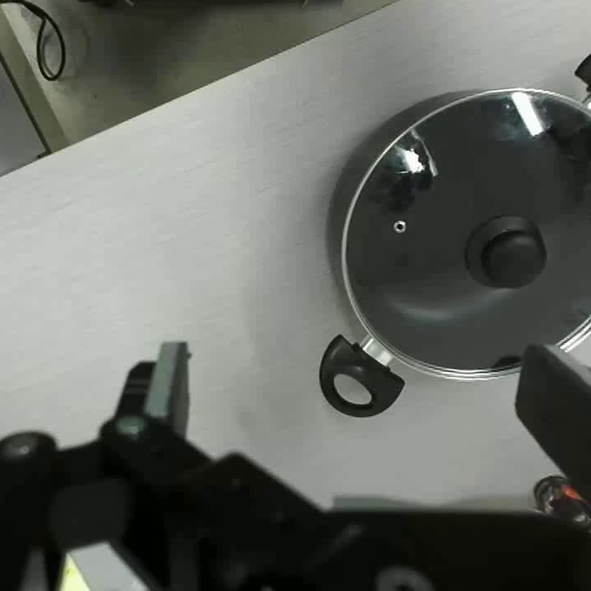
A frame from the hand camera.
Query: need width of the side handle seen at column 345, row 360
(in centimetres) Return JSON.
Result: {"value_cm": 8.1}
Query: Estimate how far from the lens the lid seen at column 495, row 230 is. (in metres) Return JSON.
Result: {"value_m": 0.484}
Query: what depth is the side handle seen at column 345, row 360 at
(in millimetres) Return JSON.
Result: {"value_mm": 556}
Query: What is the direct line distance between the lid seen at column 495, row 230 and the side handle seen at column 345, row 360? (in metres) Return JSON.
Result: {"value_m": 0.171}
